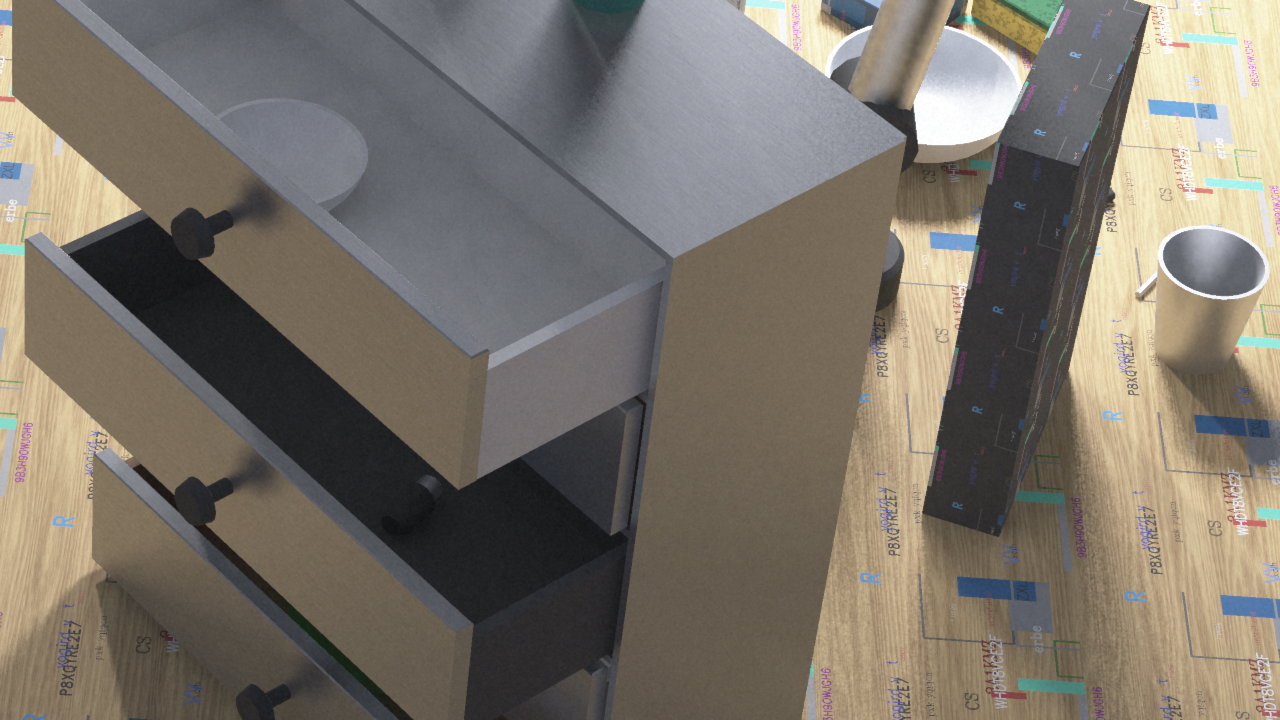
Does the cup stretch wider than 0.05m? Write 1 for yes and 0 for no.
1

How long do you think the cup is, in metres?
0.10m

